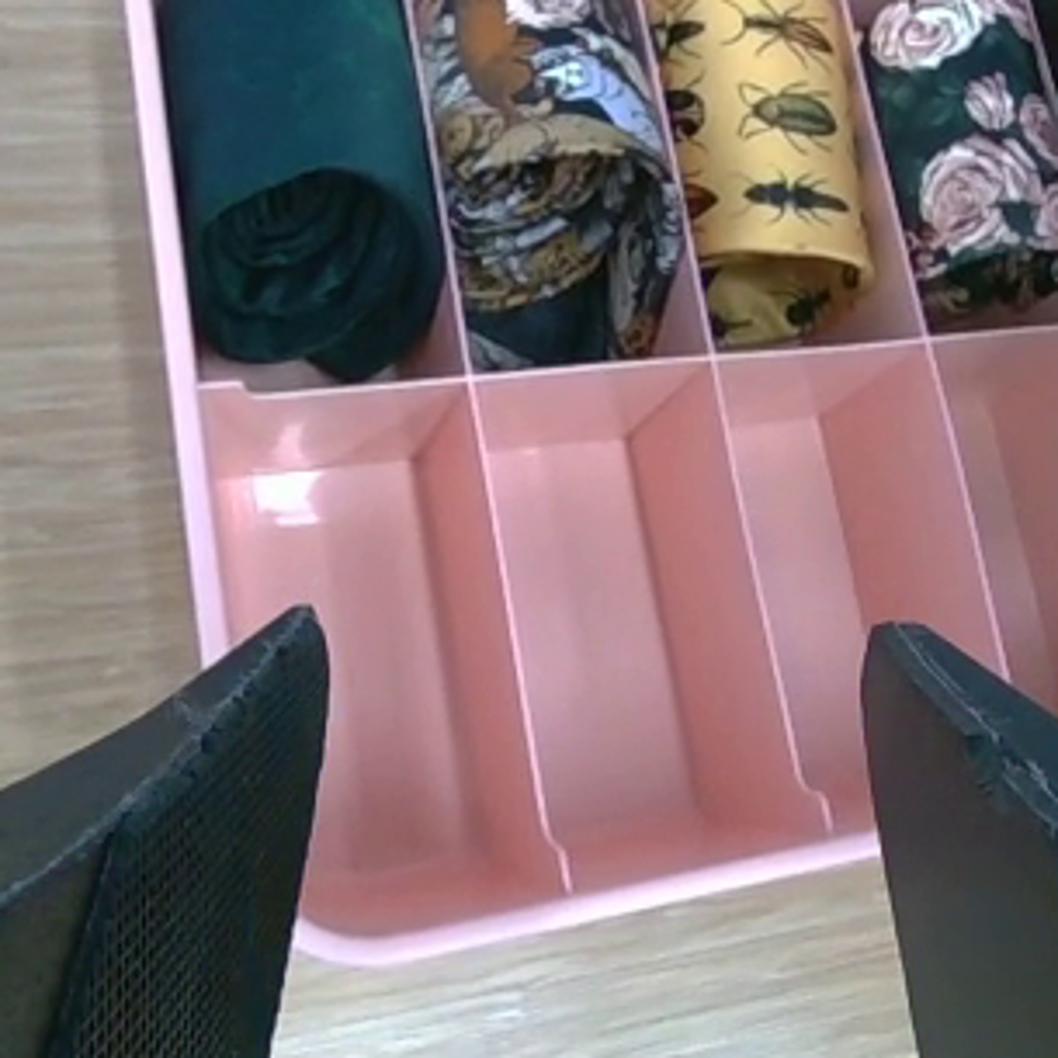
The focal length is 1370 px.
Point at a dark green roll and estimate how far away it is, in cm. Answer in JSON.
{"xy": [289, 74], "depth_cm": 28.0}
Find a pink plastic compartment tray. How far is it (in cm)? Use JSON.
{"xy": [598, 584], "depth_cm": 37.1}
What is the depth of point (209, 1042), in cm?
10.5
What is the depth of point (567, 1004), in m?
0.340
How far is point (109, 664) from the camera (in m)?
0.327
